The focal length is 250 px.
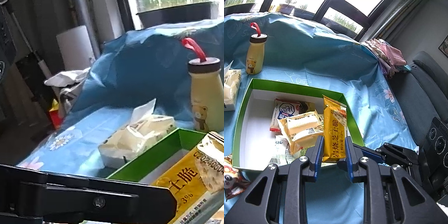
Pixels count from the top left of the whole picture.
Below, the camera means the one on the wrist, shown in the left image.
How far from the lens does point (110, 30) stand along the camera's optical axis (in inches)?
56.14

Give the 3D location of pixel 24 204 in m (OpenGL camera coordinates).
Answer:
(-0.027, -0.026, -0.070)

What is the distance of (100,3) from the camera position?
1377 mm

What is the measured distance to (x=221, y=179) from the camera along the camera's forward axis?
0.12 meters

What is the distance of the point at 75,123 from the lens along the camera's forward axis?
74.2 centimetres

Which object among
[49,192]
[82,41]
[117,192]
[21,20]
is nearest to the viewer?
[49,192]

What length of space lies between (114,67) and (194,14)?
27.89 inches

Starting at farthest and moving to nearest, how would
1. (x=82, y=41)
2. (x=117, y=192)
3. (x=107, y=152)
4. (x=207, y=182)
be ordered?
(x=82, y=41) > (x=107, y=152) > (x=207, y=182) > (x=117, y=192)

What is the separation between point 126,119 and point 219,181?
49.0cm

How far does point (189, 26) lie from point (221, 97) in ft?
0.99

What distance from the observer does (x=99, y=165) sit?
44.8cm

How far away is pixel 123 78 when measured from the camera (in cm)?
77.5

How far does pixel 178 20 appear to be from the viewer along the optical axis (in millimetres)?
1313

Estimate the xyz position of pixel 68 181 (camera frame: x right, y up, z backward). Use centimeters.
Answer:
(-1.7, -2.5, -9.2)

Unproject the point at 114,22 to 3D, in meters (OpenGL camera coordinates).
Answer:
(0.002, 0.527, -1.430)

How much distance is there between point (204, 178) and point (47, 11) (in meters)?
1.58

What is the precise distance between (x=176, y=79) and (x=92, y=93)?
0.936 feet

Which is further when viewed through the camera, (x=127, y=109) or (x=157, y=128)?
(x=127, y=109)

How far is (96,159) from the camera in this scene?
46.8 cm

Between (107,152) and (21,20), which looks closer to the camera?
(107,152)

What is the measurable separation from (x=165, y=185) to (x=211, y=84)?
1.129 ft

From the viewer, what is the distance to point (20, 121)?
2.39 metres

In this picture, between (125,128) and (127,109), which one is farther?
(127,109)
